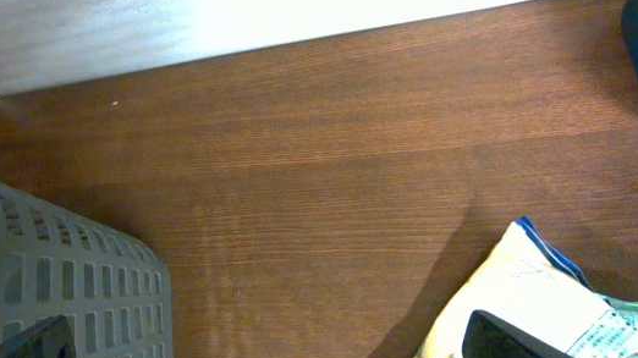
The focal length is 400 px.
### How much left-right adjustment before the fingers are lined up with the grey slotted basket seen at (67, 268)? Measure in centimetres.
For the grey slotted basket seen at (67, 268): 15.0 centimetres left.

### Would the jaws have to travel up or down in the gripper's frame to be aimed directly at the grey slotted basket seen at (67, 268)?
To aim directly at the grey slotted basket seen at (67, 268), the end effector must shift, in its own frame, down.

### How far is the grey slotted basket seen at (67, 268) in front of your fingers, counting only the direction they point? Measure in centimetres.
16.7 centimetres from the fingertips.

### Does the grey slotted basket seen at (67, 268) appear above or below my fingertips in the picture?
The grey slotted basket seen at (67, 268) appears above the fingertips in the picture.

